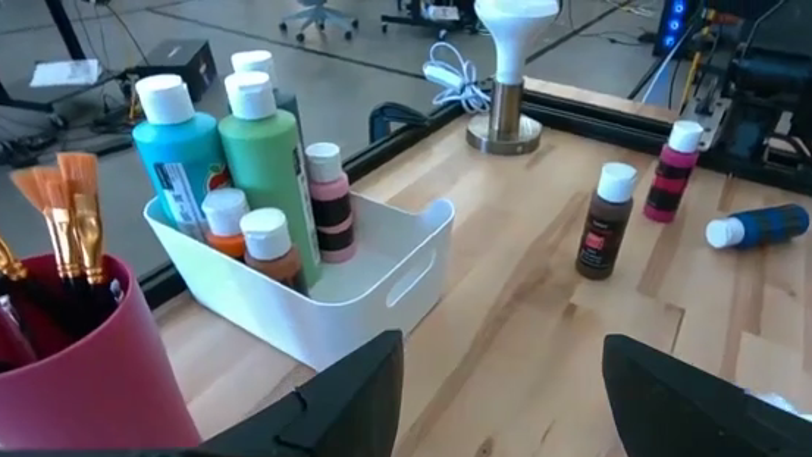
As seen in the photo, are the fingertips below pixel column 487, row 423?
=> no
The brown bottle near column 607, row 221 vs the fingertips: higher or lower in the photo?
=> higher
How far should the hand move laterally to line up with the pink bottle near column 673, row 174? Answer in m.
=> right: 0.195 meters
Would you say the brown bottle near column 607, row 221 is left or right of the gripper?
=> right
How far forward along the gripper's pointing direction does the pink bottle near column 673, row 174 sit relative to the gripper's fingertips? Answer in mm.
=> about 370 millimeters
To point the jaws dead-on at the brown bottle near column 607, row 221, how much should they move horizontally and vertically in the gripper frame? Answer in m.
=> right: 0.105 meters, down: 0.038 meters
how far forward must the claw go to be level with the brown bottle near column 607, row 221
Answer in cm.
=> about 27.3 centimeters
